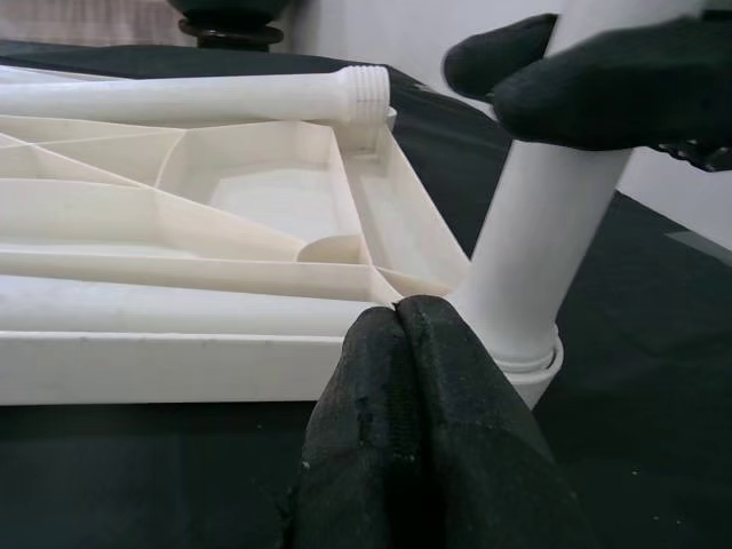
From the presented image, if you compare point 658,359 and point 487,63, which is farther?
point 658,359

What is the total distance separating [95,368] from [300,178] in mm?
204

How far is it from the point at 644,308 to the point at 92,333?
305 millimetres

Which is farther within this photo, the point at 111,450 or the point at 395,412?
the point at 111,450

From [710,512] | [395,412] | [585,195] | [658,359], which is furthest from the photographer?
[658,359]

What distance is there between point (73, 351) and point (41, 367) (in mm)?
12

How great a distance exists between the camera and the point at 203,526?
14.8 cm

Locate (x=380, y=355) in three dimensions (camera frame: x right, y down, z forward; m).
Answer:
(0.000, 0.012, 0.072)

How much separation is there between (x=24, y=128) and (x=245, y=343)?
0.24 meters

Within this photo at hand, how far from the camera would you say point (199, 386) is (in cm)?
17.0

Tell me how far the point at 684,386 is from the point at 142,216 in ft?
0.94

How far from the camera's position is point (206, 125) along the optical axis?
0.29 meters

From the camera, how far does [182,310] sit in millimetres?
160

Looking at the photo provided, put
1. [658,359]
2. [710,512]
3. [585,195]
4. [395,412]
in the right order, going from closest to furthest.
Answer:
[395,412], [585,195], [710,512], [658,359]

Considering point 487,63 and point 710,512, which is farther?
point 710,512

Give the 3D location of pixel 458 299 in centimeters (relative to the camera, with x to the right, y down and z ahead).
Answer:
(3.1, 0.8, 18.7)

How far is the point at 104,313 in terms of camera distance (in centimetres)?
16.2

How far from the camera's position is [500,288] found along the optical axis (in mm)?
168

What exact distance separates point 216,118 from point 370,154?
130 mm

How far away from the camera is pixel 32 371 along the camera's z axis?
154 millimetres

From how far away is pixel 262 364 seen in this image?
0.548ft

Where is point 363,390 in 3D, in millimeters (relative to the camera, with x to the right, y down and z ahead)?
(-2, 15, 65)

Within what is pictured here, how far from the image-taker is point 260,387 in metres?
0.17
